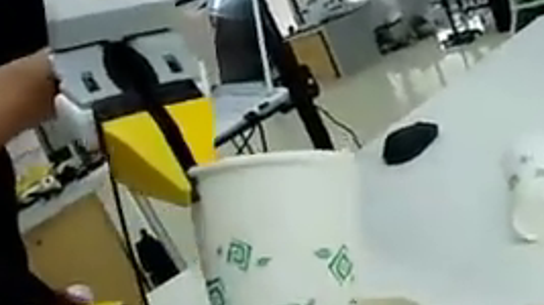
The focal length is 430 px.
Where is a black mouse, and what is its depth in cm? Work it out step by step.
Pixel: (406, 143)
Edge pixels: (383, 151), (437, 133)
Apparent size = sqrt((437 - 383)^2 + (151 - 133)^2) = 57 px
Physical size ≈ 8.8 cm
Distance from the camera = focal length * physical size / apparent size = 430 * 8.8 / 57 = 66.4 cm
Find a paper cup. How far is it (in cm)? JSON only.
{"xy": [278, 234], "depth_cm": 13.2}
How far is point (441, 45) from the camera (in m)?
4.675
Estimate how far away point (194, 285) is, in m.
0.504
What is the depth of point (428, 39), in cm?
521.0
